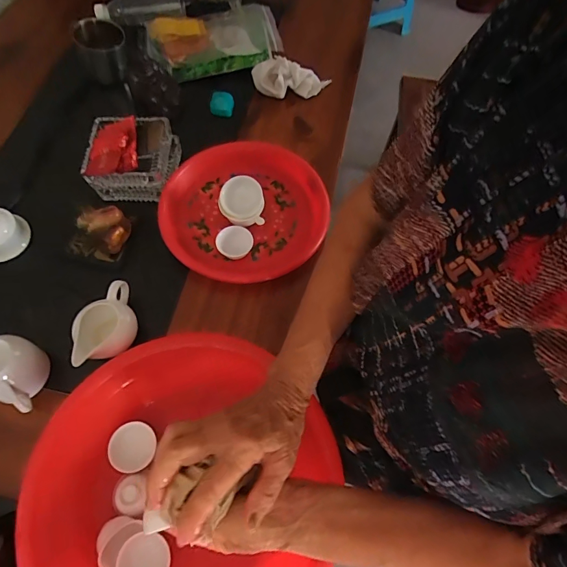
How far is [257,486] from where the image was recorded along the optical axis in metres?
0.311

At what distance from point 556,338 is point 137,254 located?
0.546m

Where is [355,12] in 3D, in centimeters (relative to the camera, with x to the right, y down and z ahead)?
(15.7, -59.0, 86.5)

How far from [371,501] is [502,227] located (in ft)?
0.786

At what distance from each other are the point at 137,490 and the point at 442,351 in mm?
370

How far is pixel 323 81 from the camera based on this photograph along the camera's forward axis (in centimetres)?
75.9

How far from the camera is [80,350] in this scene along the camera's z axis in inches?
18.97

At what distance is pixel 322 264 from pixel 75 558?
1.274ft

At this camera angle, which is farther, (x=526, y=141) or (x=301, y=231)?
(x=301, y=231)

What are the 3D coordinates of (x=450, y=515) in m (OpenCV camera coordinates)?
(0.129, 0.179, 0.307)

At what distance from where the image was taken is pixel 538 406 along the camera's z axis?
0.697ft

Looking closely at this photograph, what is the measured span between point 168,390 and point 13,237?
354 mm

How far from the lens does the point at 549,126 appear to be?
0.194 meters

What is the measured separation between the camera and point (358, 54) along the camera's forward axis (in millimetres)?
812

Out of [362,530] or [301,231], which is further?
[301,231]

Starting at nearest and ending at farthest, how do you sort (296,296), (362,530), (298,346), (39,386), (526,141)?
(526,141) < (362,530) < (298,346) < (39,386) < (296,296)

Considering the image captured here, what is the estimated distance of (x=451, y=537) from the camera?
0.969 feet

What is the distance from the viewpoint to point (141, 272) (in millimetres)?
600

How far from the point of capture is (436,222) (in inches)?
10.00

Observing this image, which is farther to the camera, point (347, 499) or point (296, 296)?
point (296, 296)

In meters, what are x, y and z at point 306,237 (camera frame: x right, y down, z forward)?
(0.036, -0.072, 0.621)

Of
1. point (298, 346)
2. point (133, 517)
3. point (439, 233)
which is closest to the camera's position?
point (439, 233)
